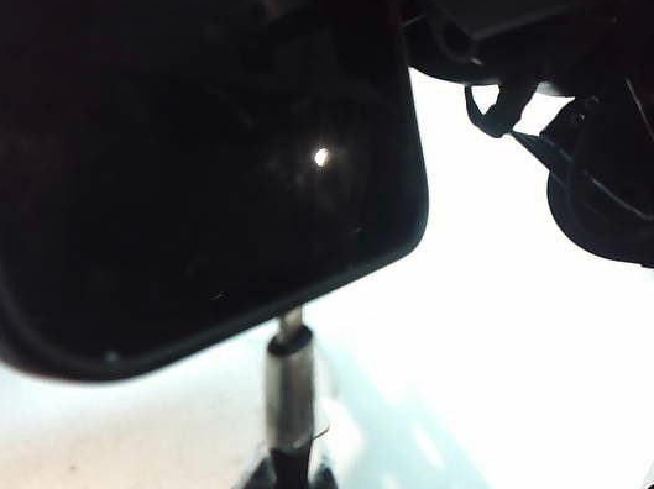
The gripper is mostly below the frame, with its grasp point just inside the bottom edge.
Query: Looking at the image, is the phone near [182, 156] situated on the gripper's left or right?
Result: Left, no doubt.
